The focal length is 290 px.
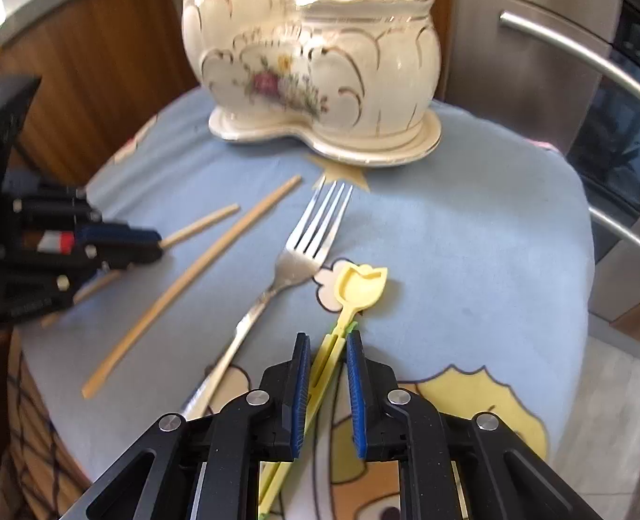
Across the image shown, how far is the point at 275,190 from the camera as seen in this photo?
0.185m

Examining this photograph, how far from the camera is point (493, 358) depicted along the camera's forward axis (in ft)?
0.376

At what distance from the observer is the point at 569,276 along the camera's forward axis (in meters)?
0.129

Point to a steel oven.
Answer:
(588, 79)

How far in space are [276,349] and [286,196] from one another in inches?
3.82

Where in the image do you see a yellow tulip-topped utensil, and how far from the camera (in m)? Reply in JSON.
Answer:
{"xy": [358, 285], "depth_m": 0.143}

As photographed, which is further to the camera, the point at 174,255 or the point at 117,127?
the point at 117,127

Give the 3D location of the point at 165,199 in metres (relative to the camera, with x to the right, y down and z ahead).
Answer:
(-0.118, -0.047, 0.195)

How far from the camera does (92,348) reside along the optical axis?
0.136 m

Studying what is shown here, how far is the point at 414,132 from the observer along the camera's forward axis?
0.163 m

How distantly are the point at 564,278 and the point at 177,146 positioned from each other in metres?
0.315

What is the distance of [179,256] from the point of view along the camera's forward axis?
165 millimetres

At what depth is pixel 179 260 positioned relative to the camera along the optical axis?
0.163 metres

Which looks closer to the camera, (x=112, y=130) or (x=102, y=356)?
(x=102, y=356)

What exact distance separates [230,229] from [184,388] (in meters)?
0.096

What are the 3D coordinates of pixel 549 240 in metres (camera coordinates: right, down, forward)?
(0.147, -0.015, 0.143)

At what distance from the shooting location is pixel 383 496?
8.9 cm

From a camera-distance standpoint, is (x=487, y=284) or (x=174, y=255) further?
(x=174, y=255)

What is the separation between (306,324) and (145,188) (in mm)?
180
